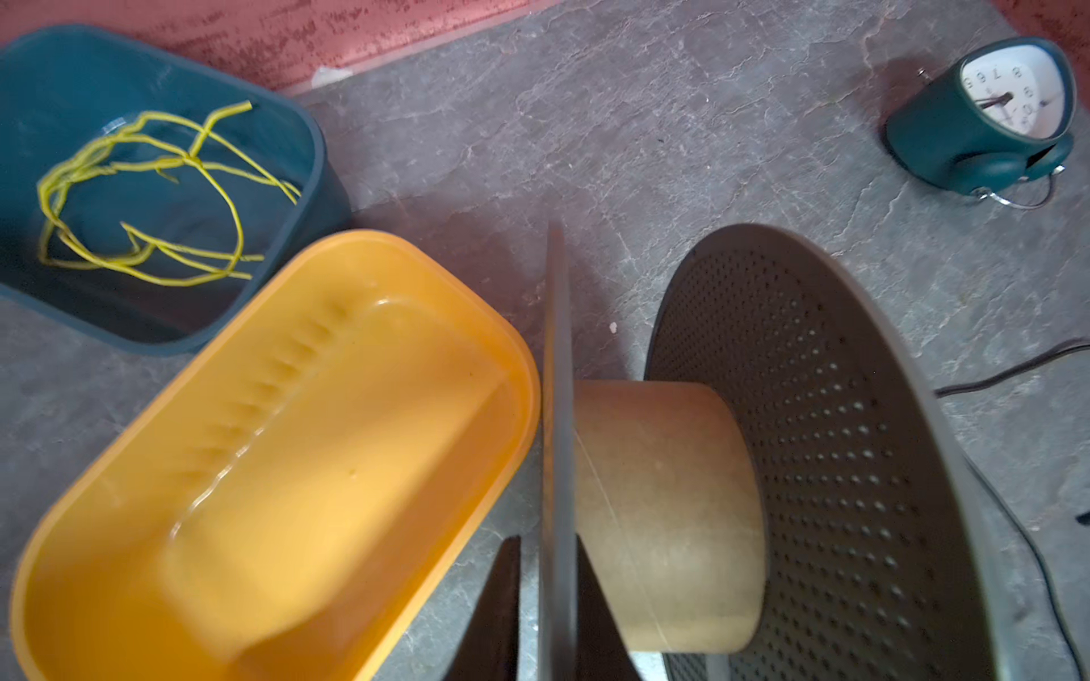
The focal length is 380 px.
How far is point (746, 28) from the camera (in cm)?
34.4
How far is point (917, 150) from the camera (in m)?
0.291
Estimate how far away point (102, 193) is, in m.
0.280
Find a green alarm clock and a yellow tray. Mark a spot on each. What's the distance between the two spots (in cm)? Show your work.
Green alarm clock: at (978, 135), depth ≈ 26.1 cm
Yellow tray: at (255, 540), depth ≈ 23.5 cm
Offset in the image plane ≈ 53.2 cm
Depth offset = 26.1 - 23.5 = 2.6 cm
Distance = sqrt(offset in the image plane^2 + depth offset^2) = sqrt(53.2^2 + 2.6^2) = 53.3 cm
